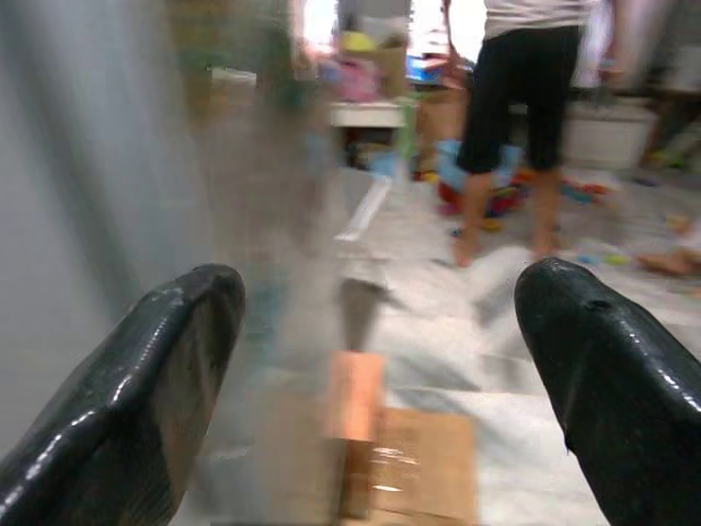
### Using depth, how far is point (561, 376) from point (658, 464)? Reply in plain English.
It's about 0.9 inches.

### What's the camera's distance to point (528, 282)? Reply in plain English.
Somewhere near 3.9 inches.

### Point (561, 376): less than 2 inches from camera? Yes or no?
no

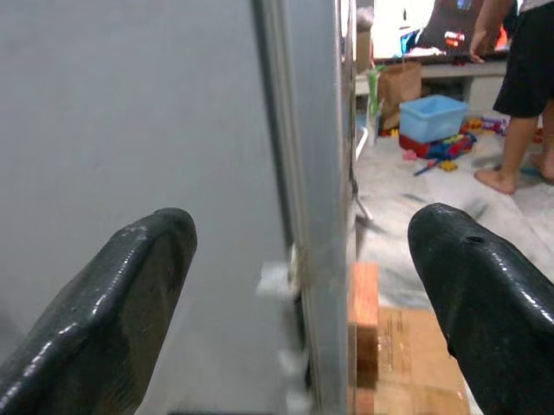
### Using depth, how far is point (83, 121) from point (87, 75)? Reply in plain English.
It's about 1.3 inches.

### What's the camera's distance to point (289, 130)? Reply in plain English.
Somewhere near 8.0 inches.

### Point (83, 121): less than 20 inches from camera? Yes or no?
yes

